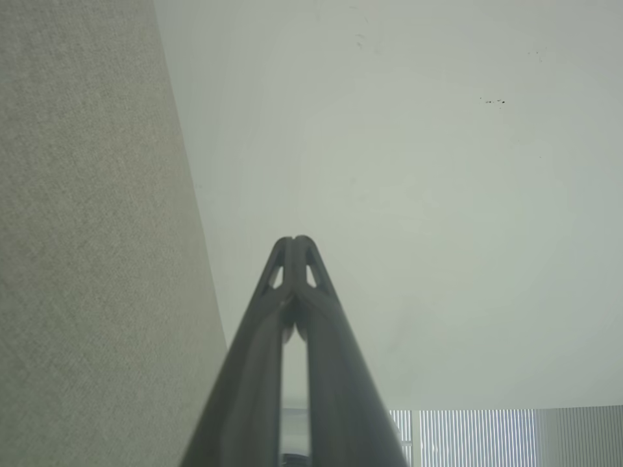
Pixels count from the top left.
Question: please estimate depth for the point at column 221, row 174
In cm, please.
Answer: It's about 64.1 cm away.

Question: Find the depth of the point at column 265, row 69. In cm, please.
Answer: Close to 52.6 cm.

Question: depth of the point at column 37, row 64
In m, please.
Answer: That's 0.153 m.

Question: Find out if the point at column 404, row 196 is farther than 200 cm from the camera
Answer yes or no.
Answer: no

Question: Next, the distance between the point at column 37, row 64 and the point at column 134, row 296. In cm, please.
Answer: It's about 17.4 cm.

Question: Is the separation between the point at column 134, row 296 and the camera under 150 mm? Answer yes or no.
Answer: no

